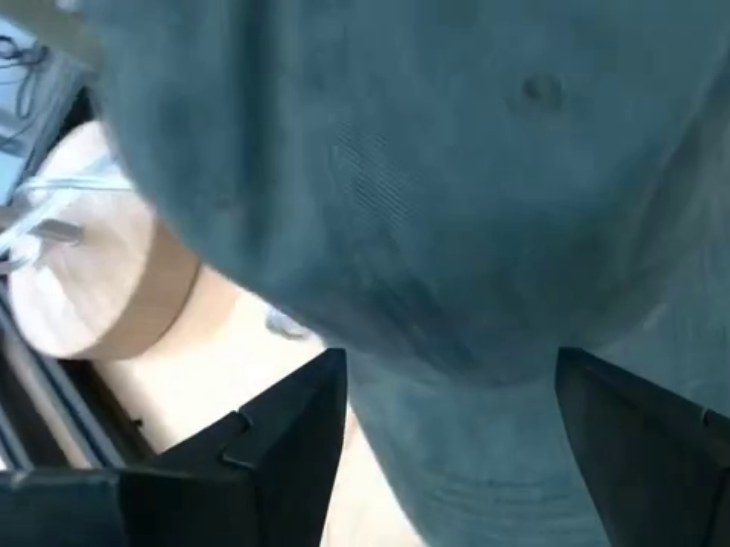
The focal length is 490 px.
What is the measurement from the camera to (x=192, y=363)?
0.288 metres

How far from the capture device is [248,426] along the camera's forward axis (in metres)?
0.070

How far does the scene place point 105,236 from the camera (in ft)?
0.949

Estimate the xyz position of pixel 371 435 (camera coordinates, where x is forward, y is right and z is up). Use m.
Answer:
(0.211, 0.003, -0.069)

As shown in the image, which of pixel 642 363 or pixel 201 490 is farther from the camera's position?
pixel 642 363

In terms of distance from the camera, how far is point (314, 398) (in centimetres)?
8.1

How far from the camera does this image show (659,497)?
0.067m

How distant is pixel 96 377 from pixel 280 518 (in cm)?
30.5

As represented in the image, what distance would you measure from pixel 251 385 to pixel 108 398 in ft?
0.376

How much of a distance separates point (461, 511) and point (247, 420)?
14.5 centimetres

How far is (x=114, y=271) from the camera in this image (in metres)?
0.286

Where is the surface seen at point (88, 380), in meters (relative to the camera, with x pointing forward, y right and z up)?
(0.322, -0.173, -0.068)

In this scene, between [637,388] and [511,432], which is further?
[511,432]

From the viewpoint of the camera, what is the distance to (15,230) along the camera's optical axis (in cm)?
27.9

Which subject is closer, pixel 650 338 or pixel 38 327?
pixel 650 338

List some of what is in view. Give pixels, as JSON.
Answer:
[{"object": "leaning hat", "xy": [491, 198]}]

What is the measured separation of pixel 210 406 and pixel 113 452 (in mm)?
65

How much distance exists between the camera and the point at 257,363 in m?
0.260
